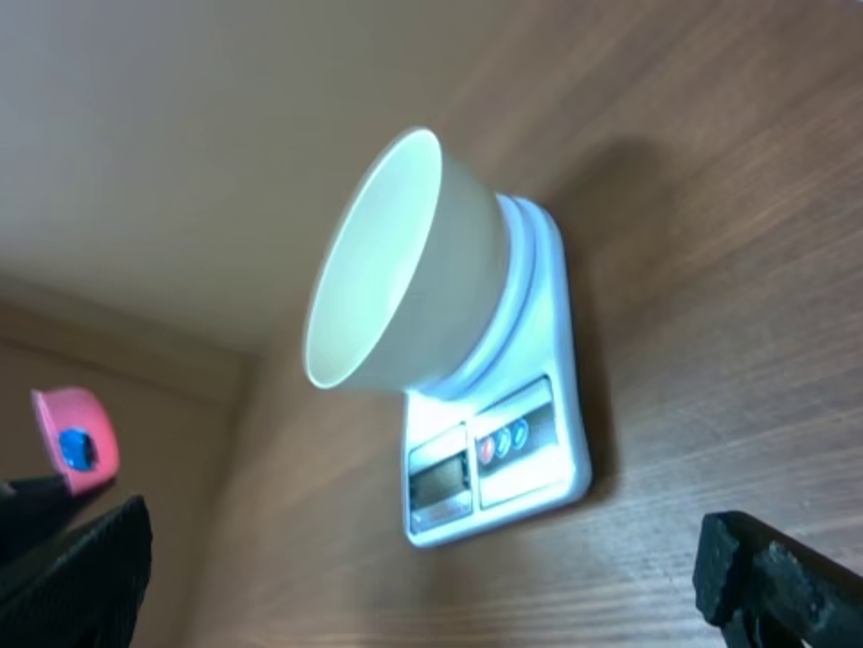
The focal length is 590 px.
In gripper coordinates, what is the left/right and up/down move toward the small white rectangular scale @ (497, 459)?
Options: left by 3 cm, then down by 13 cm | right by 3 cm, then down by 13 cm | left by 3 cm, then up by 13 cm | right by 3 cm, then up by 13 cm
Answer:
right by 3 cm, then down by 13 cm
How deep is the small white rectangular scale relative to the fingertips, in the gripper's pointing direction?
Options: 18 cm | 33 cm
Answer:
18 cm
